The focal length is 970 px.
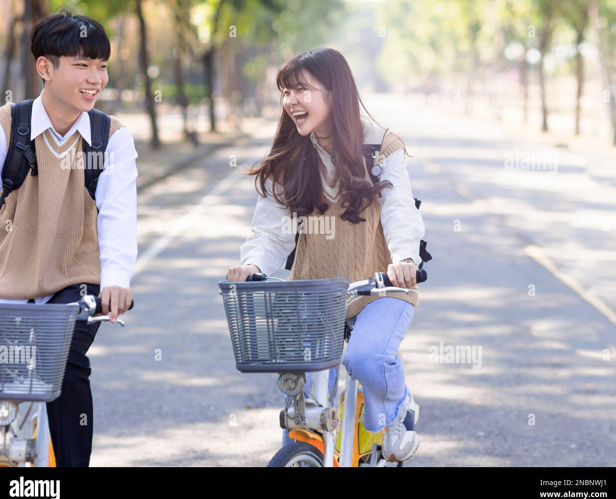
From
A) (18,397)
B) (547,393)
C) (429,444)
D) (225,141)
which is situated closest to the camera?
(18,397)

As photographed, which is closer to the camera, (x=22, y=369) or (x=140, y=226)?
(x=22, y=369)

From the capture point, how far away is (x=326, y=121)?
3.44 metres

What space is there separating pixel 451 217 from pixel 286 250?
36.9 ft

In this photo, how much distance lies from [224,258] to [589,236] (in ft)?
16.2

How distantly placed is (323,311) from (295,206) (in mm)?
699

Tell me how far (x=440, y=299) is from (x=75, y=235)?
6062 millimetres

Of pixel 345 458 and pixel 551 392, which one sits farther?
pixel 551 392

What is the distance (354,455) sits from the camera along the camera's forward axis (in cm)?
369

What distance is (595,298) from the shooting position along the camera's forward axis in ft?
29.2

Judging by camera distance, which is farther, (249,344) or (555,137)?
(555,137)

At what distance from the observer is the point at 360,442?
147 inches

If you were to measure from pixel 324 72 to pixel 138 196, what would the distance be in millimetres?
14530

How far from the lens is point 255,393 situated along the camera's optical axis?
6.13 metres

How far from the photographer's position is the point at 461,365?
22.2 ft

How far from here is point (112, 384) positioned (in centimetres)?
624

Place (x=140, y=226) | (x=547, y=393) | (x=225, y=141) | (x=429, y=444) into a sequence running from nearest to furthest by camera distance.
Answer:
1. (x=429, y=444)
2. (x=547, y=393)
3. (x=140, y=226)
4. (x=225, y=141)

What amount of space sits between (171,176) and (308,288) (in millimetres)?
19252

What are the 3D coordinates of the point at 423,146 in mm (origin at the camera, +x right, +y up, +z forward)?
(3801, 3423, 32061)

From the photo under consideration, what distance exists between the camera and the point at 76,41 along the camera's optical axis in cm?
302

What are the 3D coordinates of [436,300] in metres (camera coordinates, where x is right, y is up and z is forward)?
(1.18, -0.46, 8.86)

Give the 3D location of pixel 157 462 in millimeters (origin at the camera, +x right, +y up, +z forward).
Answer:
(-743, -1052, 4778)

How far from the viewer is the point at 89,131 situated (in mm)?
3209
